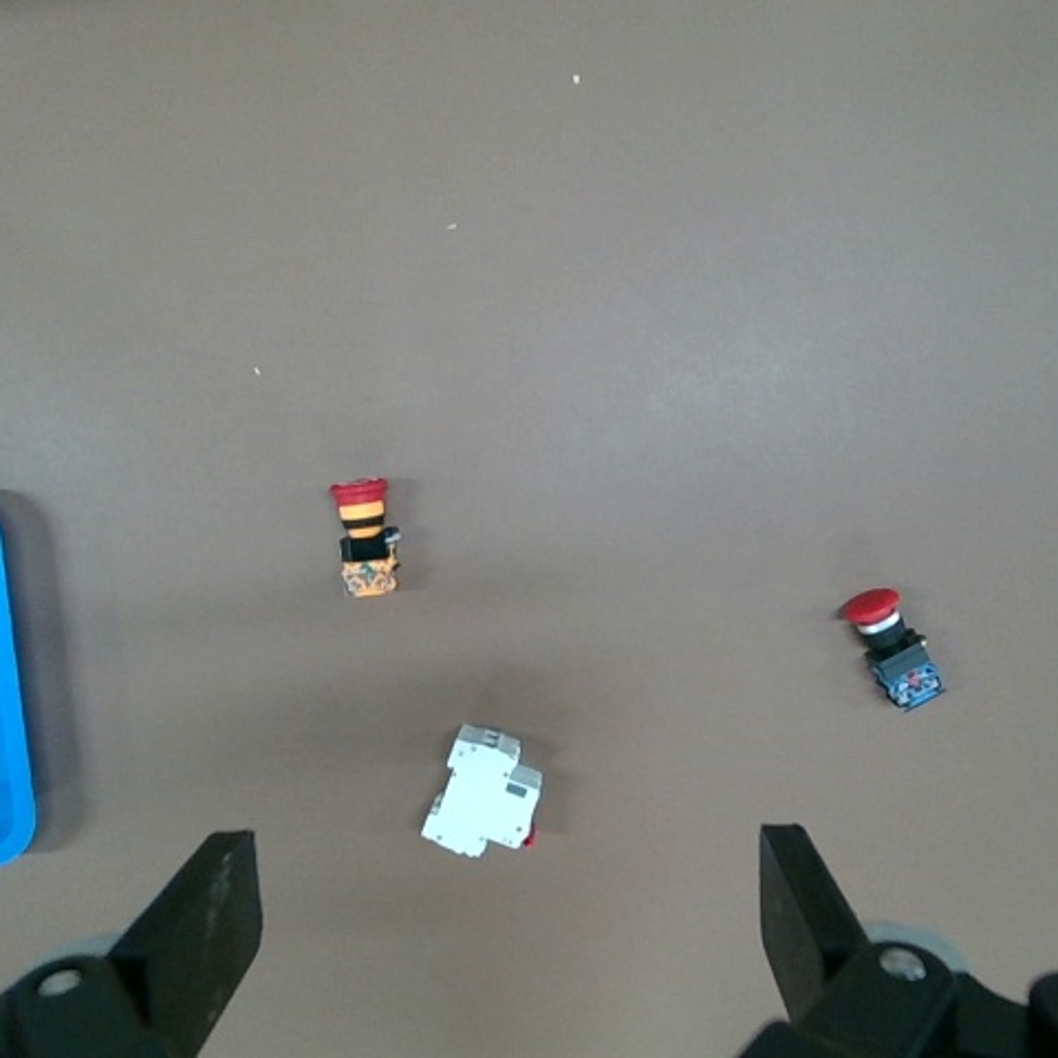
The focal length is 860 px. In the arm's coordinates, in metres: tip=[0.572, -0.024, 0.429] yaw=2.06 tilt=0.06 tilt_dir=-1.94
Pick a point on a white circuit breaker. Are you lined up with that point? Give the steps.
White circuit breaker: at (488, 803)
Spot straight below the gripper: (569, 575)
Gap right in the picture ≈ -0.057 m
Gap up in the picture ≈ -0.151 m
Picture right, in the arm's axes = (cos(yaw), sin(yaw)) = (cos(2.06), sin(2.06)) = (-0.470, 0.883)
Picture up, in the arm's axes = (-sin(yaw), cos(yaw)) = (-0.883, -0.470)
Move = gap right * picture right + gap up * picture up = -0.057 * (-0.470, 0.883) + (-0.151) * (-0.883, -0.470) = (0.160, 0.021) m
Goal = tip + move = (0.572, -0.024) + (0.160, 0.021) = (0.732, -0.003) m
Distance to move = sqrt(0.160^2 + 0.021^2) = 0.161 m
Lined up (within 0.02 m)? 0.161 >= 0.02, so no
